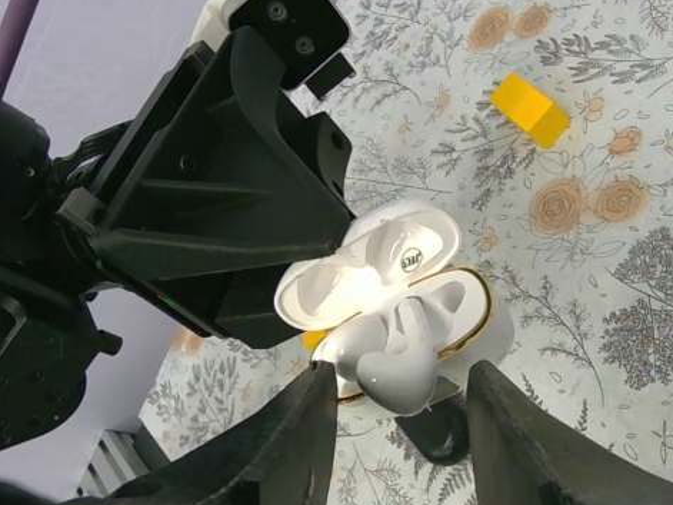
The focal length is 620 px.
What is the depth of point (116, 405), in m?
0.70
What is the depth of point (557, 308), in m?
0.37
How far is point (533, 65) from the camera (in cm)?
44.3
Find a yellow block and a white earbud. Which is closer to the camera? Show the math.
Yellow block: pixel (517, 99), depth ≈ 40.8 cm
White earbud: pixel (396, 371), depth ≈ 14.6 cm
Comparison: 14.6 < 40.8
Closer: white earbud
